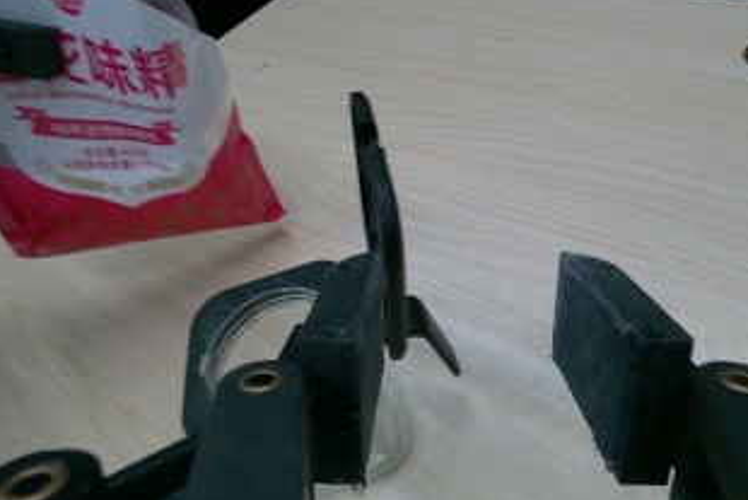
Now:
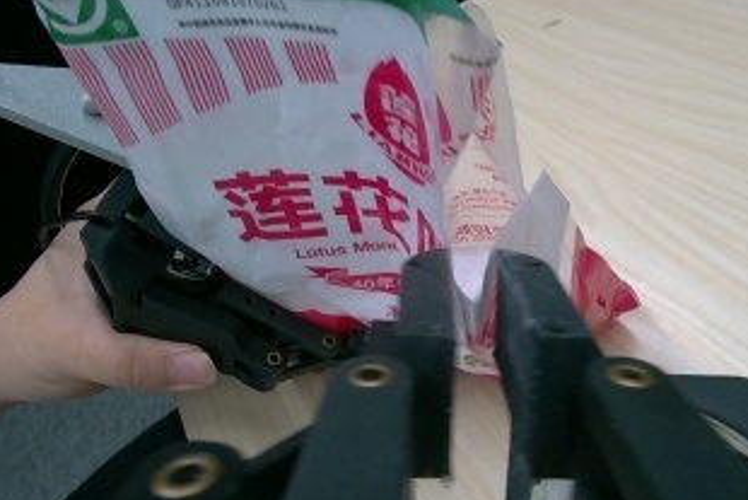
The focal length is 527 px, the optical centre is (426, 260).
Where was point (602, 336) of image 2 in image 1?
hidden
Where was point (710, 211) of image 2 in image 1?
hidden
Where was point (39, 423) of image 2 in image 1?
out of view
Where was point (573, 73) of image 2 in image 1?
[279, 103]
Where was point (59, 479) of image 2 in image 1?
out of view
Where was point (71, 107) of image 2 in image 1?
out of view
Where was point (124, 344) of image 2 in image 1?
out of view
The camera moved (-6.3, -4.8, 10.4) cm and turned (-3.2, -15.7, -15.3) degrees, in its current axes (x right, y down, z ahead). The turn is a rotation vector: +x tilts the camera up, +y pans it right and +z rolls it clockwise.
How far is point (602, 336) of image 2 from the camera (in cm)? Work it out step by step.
In image 1: hidden, so can't triangulate
Estimated depth ≈ 24.1 cm
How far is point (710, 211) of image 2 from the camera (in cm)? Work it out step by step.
In image 1: hidden, so can't triangulate
Estimated depth ≈ 27.2 cm
